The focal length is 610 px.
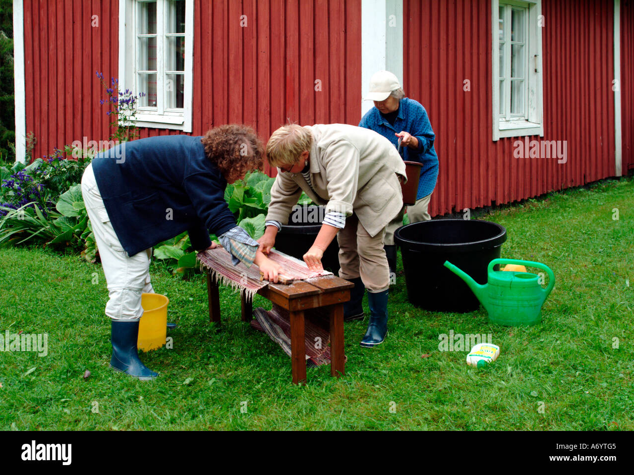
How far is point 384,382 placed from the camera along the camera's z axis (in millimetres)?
3323

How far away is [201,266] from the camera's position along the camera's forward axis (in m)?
4.11

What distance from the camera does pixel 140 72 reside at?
8.51m

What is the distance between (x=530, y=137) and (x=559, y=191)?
54.3 inches

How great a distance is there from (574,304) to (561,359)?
1.01m

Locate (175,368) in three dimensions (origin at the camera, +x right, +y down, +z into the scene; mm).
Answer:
(-835, 776, 3596)

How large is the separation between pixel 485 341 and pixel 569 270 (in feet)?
6.18

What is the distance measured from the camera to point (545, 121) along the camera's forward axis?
9022 mm

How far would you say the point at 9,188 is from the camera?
7.39 m

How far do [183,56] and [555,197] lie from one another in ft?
19.4

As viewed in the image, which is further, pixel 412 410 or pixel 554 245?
pixel 554 245

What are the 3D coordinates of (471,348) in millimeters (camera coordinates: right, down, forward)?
(953, 684, 3743)

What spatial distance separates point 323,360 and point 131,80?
6431 mm

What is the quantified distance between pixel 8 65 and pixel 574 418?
660 inches

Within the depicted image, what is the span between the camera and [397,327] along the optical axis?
4159 mm

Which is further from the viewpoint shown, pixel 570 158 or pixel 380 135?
pixel 570 158

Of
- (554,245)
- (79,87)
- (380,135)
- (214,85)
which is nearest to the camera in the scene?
(380,135)

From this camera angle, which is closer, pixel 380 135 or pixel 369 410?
pixel 369 410

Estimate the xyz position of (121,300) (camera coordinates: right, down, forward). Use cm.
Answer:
(-107, 35, 334)

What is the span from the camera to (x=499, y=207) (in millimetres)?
8469

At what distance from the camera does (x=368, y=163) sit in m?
3.59

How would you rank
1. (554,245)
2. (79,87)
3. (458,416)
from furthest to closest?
1. (79,87)
2. (554,245)
3. (458,416)

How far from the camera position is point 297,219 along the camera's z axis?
518cm
